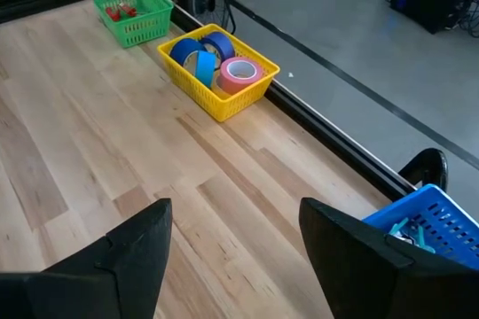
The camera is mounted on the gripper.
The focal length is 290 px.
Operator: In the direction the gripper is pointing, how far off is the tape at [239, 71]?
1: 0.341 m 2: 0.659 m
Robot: 1
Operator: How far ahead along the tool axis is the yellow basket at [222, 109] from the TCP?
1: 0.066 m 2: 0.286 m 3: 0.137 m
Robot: 2
